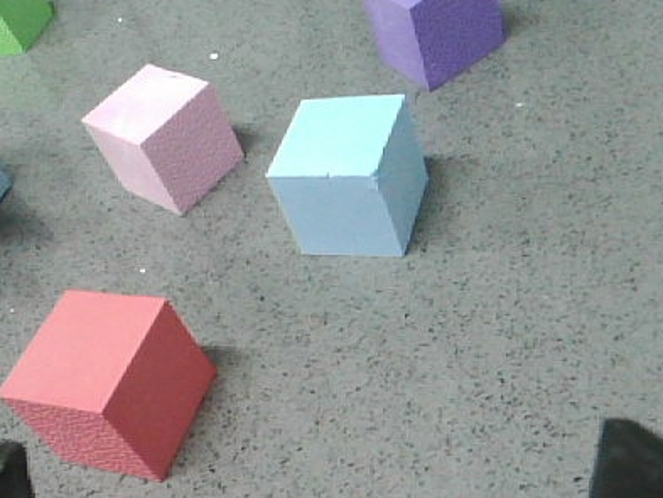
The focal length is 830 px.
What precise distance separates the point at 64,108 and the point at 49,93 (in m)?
0.034

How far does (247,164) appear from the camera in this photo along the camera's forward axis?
529 millimetres

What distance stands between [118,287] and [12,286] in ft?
0.264

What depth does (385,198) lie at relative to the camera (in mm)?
405

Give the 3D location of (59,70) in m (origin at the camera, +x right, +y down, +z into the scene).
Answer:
(-0.228, -0.150, 0.695)

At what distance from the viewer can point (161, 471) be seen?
379 millimetres

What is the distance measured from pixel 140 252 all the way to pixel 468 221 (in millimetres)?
198

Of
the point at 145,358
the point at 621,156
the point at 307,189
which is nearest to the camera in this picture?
the point at 145,358

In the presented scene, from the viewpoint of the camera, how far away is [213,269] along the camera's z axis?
0.471 m

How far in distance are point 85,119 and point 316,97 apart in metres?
0.151

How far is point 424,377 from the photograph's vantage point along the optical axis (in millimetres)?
380

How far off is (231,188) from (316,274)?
0.344 feet

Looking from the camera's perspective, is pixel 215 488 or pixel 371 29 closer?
pixel 215 488

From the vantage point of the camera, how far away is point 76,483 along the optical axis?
39.5 cm

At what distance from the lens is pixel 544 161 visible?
1.488ft

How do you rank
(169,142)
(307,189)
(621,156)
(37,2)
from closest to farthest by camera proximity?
(307,189)
(621,156)
(169,142)
(37,2)

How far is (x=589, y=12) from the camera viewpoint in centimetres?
53.2

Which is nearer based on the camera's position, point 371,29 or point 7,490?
point 7,490

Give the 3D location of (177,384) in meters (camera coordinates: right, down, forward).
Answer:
(-0.072, 0.063, 0.386)

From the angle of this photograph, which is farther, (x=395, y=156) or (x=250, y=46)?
(x=250, y=46)

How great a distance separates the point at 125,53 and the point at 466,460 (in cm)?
47.2

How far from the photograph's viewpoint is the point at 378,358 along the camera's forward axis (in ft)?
1.291

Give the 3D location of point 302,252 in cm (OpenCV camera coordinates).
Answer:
(-1.6, 0.2, 45.7)
